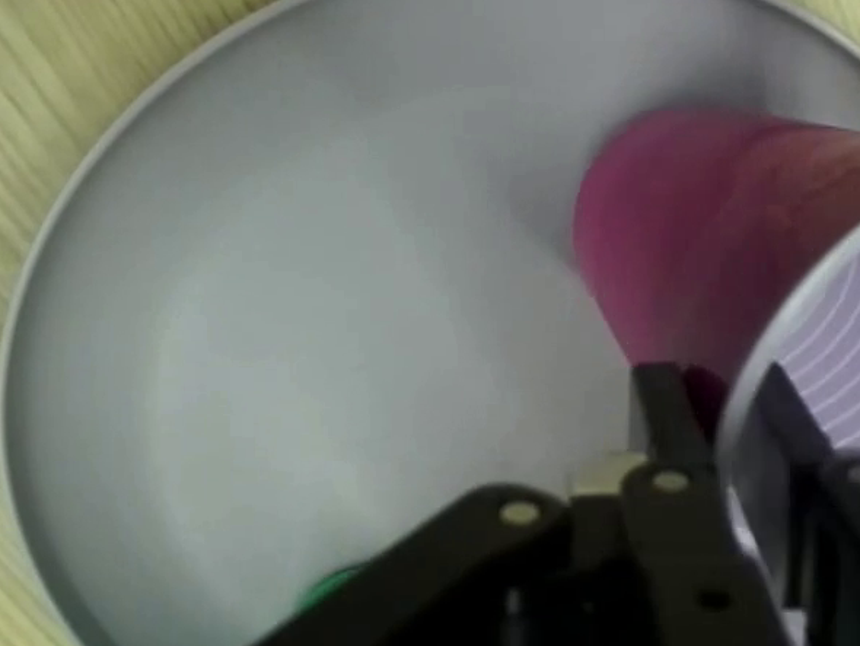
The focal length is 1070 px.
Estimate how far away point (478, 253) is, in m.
0.268
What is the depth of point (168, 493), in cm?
28.8
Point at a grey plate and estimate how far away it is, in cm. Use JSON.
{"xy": [312, 352], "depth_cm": 27.5}
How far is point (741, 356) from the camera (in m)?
0.149
